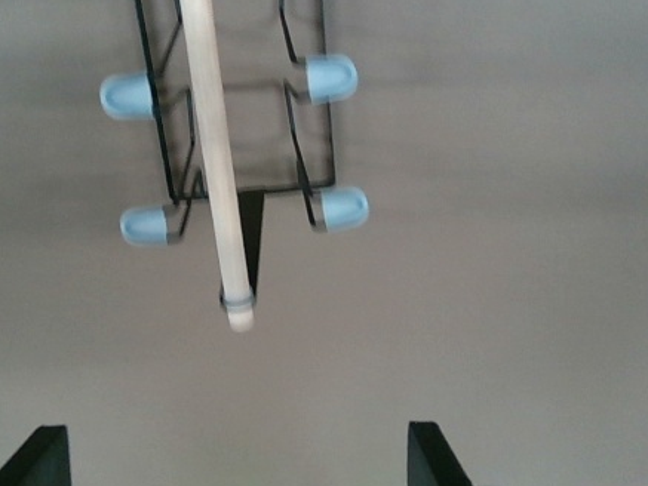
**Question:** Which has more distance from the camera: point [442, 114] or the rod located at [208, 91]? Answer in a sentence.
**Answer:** My answer is point [442, 114].

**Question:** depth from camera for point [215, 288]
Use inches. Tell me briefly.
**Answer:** 19.6 in from the camera.

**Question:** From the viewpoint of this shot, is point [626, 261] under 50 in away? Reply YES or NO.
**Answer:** YES

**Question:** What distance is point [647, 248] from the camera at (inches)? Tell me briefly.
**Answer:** Somewhere near 20.1 in.

